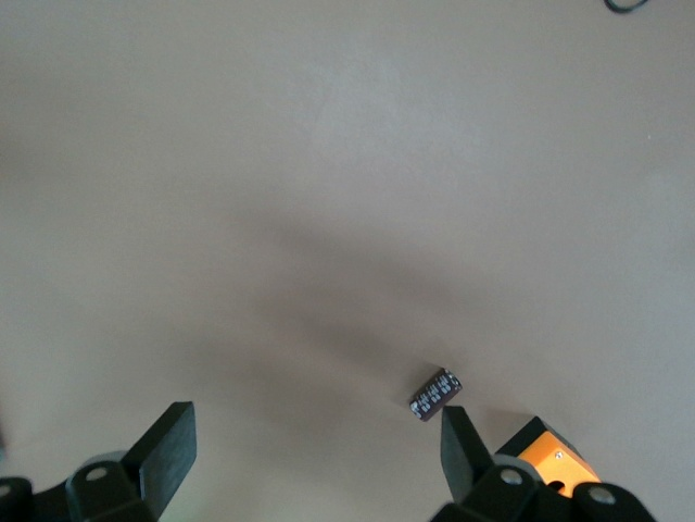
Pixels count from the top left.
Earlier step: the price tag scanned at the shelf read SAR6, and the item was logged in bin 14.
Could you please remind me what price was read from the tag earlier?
The price read from the tag was SAR6.
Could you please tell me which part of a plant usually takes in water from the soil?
The roots
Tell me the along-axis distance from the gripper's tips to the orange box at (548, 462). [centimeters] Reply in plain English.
Ignoring sideways offset, the orange box at (548, 462) is ahead of the fingertips along the tool axis by 27.3 cm.
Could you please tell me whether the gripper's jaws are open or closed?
The gripper's jaws are open.
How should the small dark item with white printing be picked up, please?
Gently, gripping its long sides
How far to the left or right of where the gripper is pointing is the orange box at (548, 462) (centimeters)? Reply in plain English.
Compared with the fingertips, the orange box at (548, 462) sits off to the side by 23.2 cm to the right.
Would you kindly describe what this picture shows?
Two black gripper jaws reach in over a plain pale grey surface, with a small dark item with white printing and an orange and black object near the right jaw.
